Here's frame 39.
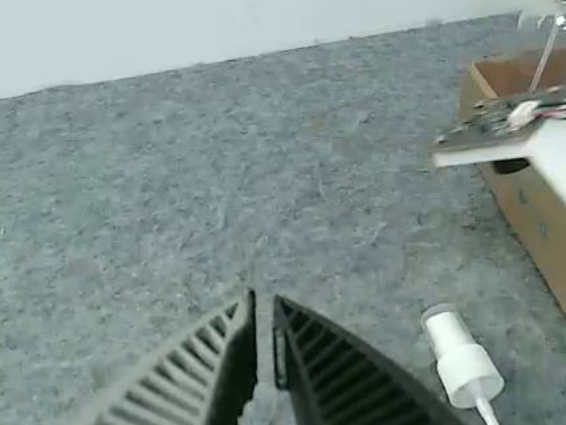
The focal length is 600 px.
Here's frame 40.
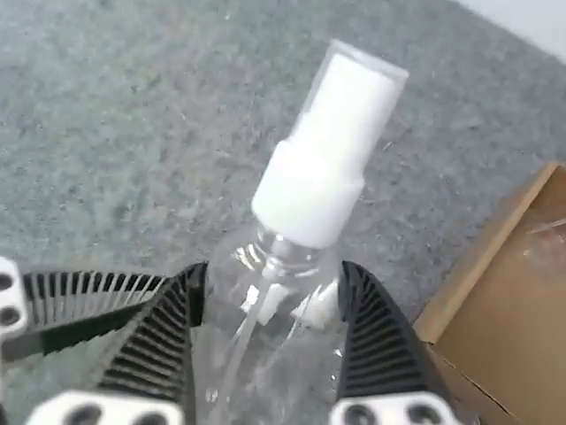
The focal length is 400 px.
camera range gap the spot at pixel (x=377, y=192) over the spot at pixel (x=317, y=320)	21.7cm.
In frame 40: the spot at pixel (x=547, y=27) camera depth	43.4cm.
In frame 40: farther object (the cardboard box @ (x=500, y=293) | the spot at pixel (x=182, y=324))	The cardboard box @ (x=500, y=293).
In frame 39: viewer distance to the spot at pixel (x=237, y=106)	35.8cm.
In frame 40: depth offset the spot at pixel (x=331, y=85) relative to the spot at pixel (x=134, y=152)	-22.5cm.
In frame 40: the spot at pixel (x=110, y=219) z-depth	31.0cm.
